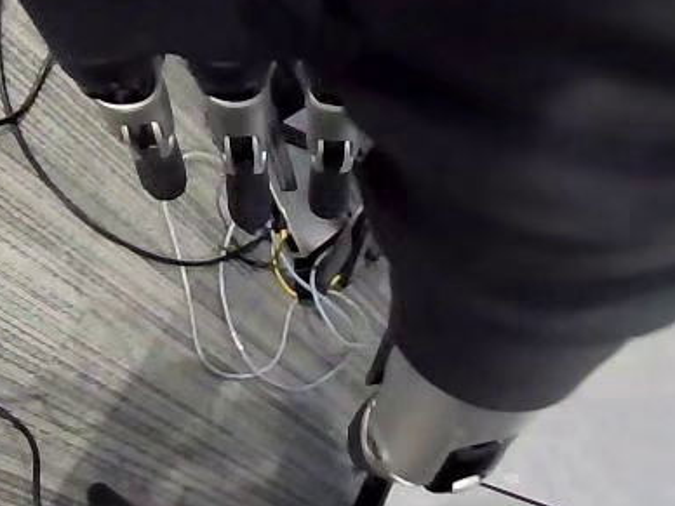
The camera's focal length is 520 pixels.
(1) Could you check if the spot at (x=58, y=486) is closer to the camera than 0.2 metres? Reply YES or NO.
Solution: NO
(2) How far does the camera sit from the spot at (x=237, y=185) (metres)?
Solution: 0.171
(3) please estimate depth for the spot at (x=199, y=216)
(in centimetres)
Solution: 63.6
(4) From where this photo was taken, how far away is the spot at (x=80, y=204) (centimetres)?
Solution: 54.2
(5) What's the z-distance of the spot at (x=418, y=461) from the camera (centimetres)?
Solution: 9.1
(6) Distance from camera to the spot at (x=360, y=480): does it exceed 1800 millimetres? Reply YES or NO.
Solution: NO
